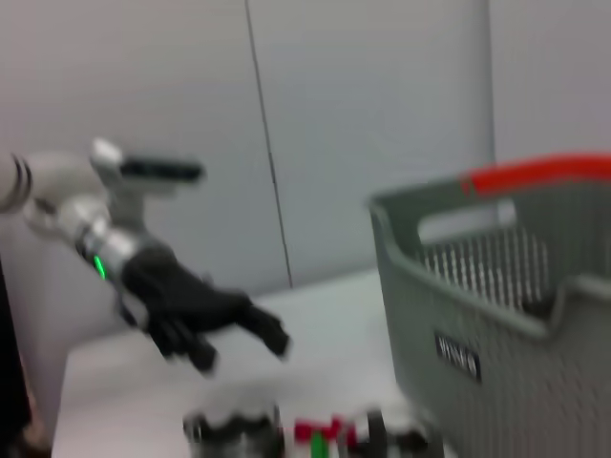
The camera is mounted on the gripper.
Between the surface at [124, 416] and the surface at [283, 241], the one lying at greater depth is the surface at [283, 241].
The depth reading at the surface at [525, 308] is 61.5 cm.
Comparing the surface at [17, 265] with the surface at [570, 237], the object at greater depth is the surface at [17, 265].
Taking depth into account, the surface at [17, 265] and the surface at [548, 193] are 67.4 cm apart.
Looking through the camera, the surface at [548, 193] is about 60.5 cm away.
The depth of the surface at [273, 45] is 81.6 cm.
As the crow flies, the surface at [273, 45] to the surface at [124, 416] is 52.0 cm.
